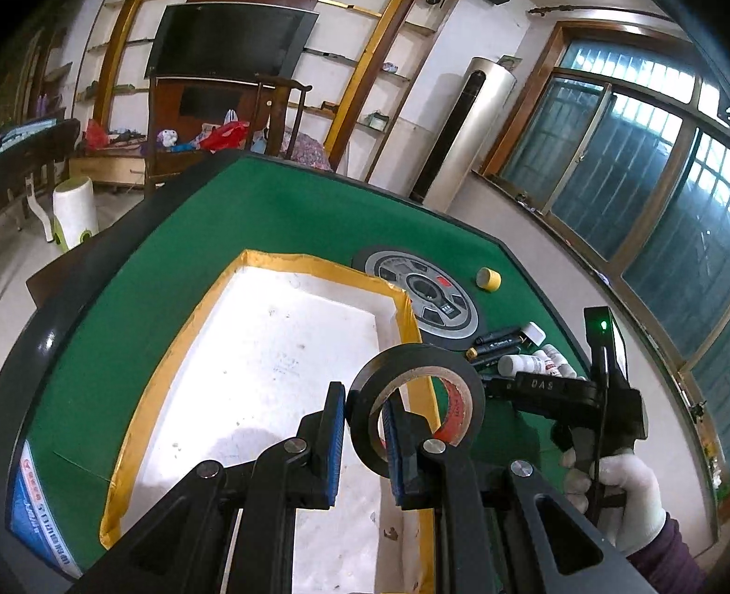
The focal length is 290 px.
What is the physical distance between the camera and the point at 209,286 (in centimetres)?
26.7

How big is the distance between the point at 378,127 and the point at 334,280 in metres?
2.074

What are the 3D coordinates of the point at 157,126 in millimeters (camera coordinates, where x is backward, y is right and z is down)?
(-1602, -1706, -1458)

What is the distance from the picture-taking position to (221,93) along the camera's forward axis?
1.594 meters

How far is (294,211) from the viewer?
471 mm

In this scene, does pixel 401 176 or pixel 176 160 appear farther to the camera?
pixel 401 176

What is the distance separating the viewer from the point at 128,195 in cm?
150.0

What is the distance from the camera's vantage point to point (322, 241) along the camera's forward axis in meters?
0.423

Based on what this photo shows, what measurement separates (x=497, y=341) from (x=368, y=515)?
30.3 cm

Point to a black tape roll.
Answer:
(415,408)

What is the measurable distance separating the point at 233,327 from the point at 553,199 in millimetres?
1922

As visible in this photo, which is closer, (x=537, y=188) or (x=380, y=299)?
(x=380, y=299)

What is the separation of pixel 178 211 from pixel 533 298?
0.758 meters

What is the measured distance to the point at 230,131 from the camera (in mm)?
1574

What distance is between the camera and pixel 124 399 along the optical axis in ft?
0.477

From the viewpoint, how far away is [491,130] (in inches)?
70.77

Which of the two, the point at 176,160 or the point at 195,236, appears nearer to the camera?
the point at 195,236

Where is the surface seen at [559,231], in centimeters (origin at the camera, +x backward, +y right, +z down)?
(-137.2, 113.6, -39.9)
